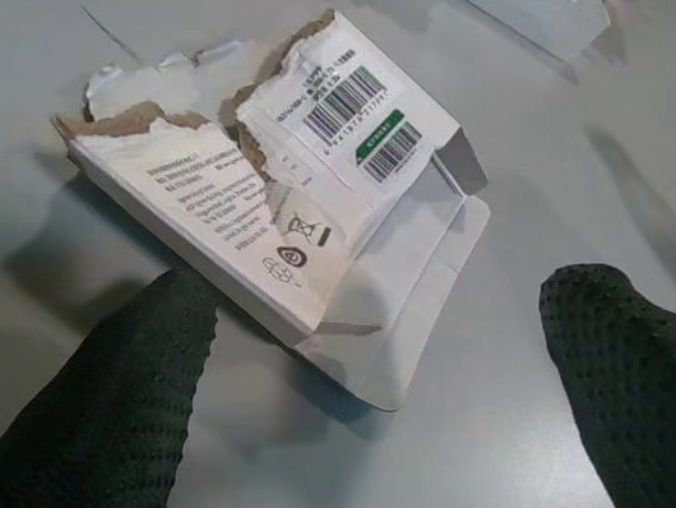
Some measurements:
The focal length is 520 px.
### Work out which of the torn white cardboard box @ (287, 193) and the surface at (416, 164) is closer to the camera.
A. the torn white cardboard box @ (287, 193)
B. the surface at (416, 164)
A

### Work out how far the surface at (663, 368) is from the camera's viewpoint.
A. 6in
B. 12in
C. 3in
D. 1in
C

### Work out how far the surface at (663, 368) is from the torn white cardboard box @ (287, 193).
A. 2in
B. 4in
B

